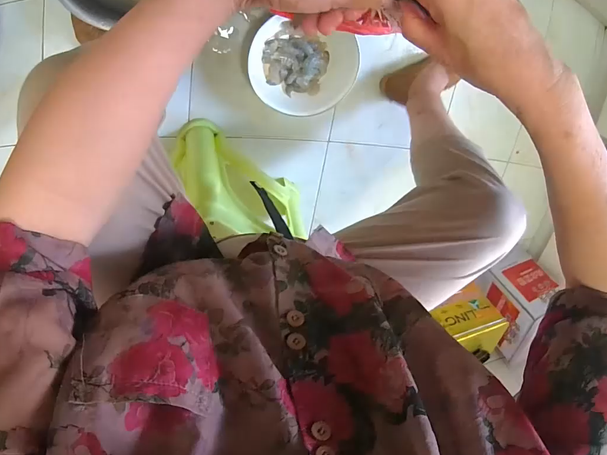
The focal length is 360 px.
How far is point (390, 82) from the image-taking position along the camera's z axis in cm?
71.3

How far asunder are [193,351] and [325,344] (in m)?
0.089

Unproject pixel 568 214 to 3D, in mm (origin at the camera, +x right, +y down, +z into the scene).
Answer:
(192, -10, 210)

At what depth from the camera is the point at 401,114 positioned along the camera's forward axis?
768 millimetres

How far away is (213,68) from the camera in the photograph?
638 mm

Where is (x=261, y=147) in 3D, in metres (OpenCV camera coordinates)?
(-0.086, -0.164, 0.731)

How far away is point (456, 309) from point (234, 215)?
59.5cm

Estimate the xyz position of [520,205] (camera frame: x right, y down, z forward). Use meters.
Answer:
(0.303, -0.031, 0.441)

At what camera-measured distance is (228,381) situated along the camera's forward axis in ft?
0.688

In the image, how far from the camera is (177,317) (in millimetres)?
213

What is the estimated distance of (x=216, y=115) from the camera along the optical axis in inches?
26.22

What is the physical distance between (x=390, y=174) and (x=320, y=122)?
9.52 inches

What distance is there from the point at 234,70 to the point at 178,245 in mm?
443

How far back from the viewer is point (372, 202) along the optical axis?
0.899m

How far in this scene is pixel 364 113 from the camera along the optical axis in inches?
29.46

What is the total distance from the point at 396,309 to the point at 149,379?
188 mm

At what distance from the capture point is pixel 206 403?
0.181m

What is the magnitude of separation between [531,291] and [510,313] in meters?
0.097
